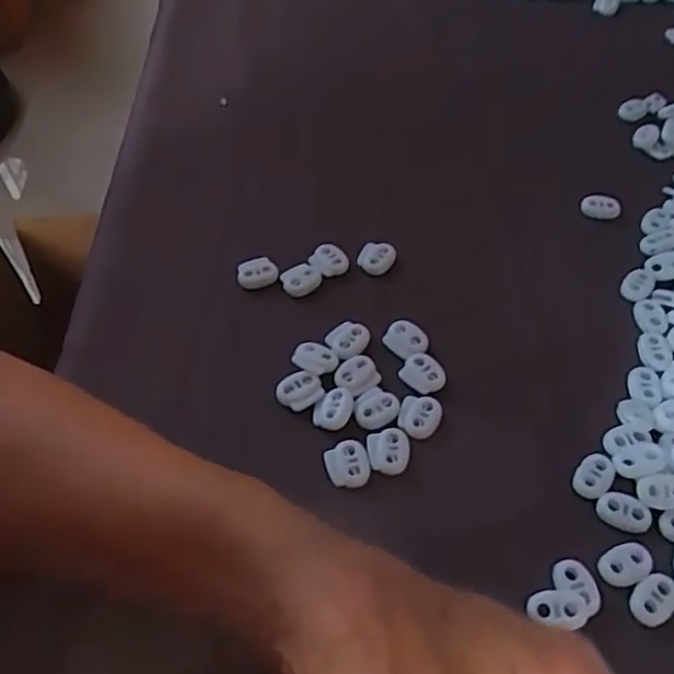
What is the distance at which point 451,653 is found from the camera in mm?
177

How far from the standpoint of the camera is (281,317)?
0.374 metres

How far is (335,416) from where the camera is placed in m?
0.319

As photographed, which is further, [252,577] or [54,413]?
[54,413]

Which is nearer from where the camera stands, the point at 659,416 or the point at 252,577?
the point at 252,577

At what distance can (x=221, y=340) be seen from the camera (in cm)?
37.5

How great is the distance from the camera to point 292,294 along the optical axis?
1.227 feet

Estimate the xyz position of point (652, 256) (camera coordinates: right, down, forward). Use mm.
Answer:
(179, -46, 385)

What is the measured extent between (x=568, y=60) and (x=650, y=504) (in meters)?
0.418

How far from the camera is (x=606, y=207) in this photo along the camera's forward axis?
1.355 feet

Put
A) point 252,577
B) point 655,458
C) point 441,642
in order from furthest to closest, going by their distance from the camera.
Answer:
point 655,458, point 252,577, point 441,642

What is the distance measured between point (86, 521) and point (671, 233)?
34.6 cm

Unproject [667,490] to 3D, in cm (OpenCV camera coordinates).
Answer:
(14.3, 6.7, 29.4)

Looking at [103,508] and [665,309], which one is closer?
[103,508]

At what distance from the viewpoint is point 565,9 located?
0.580 metres

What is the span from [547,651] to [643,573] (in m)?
0.119

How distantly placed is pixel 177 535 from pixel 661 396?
0.234m

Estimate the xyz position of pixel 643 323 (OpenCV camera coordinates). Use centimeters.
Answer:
(16.2, -0.7, 35.9)

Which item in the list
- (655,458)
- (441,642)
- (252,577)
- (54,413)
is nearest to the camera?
(441,642)

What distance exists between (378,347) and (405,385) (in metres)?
0.027

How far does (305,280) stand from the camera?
0.378 m

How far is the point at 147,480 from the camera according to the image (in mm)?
239

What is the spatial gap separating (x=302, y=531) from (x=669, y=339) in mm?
239
